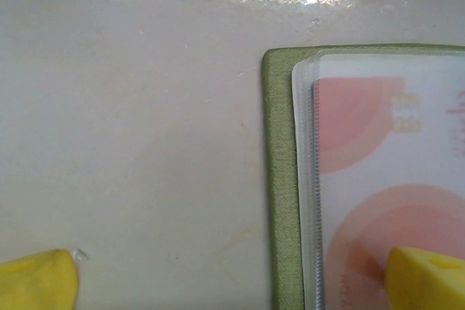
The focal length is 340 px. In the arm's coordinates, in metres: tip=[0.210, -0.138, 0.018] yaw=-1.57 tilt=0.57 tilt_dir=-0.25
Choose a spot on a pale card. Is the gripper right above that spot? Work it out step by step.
Pale card: pixel (394, 151)
Where the gripper would land: (225, 260)
Gap right in the image ≈ 0.050 m
Gap up in the image ≈ 0.032 m
Image right, in the arm's axes = (cos(yaw), sin(yaw)) = (cos(-1.57), sin(-1.57)) = (0.001, -1.000)
Image up, in the arm's axes = (-sin(yaw), cos(yaw)) = (1.000, 0.001)
Move = gap right * image right + gap up * image up = 0.050 * (0.001, -1.000) + 0.032 * (1.000, 0.001) = (0.032, -0.050) m
Goal = tip + move = (0.210, -0.138) + (0.032, -0.050) = (0.242, -0.188) m
Distance to move = sqrt(0.032^2 + (-0.050)^2) = 0.059 m
Lined up (within 0.02 m)? 0.059 >= 0.02, so no
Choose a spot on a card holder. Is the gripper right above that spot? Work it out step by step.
Card holder: pixel (278, 193)
Where the gripper would land: (225, 260)
Gap right in the image ≈ 0.017 m
Gap up in the image ≈ 0.019 m
Image right, in the arm's axes = (cos(yaw), sin(yaw)) = (cos(-1.57), sin(-1.57)) = (0.001, -1.000)
Image up, in the arm's axes = (-sin(yaw), cos(yaw)) = (1.000, 0.001)
Move = gap right * image right + gap up * image up = 0.017 * (0.001, -1.000) + 0.019 * (1.000, 0.001) = (0.019, -0.017) m
Goal = tip + move = (0.210, -0.138) + (0.019, -0.017) = (0.229, -0.155) m
Distance to move = sqrt(0.019^2 + (-0.017)^2) = 0.025 m
Lined up (within 0.02 m)? 0.025 >= 0.02, so no
